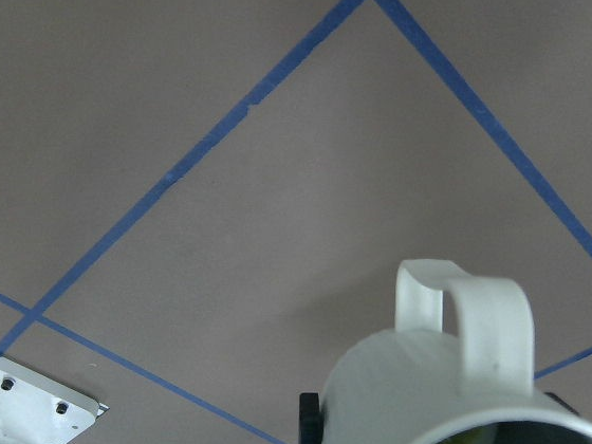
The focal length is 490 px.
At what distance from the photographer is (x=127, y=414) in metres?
0.54

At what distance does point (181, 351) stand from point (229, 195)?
191mm

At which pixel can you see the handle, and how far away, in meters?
(476, 317), 0.146 meters

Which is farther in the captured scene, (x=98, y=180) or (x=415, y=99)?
(x=98, y=180)

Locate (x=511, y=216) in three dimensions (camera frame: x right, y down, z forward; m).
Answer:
(0.160, -0.004, 0.366)

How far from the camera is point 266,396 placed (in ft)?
1.68

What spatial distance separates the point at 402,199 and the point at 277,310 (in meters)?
0.15

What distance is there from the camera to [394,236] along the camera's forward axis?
14.91 inches

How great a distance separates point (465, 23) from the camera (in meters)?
0.28

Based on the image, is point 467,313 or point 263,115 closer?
point 467,313

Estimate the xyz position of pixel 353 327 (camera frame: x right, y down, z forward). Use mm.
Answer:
(52, 95, 443)

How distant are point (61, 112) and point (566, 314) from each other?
432mm

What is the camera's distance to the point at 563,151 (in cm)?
33.3

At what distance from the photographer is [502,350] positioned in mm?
143

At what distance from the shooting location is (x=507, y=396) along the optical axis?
13.9 cm

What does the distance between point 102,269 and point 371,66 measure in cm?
26.6

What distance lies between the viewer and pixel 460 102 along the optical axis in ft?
1.02

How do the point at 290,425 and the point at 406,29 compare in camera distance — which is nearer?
the point at 406,29
